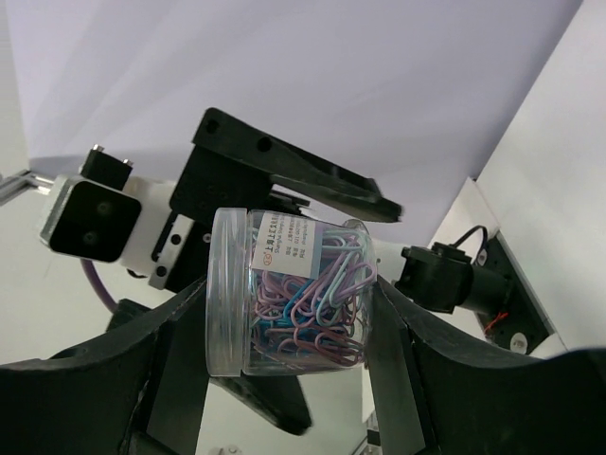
less depth (the surface at 151,394 vs the surface at 410,102) ... The surface at 151,394
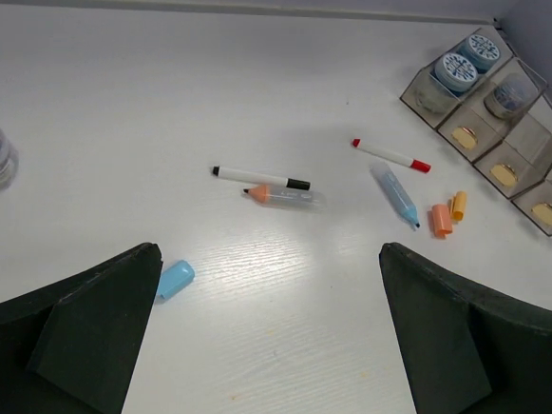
less depth (the surface at 418,28 vs the surface at 144,64) ... The surface at 144,64
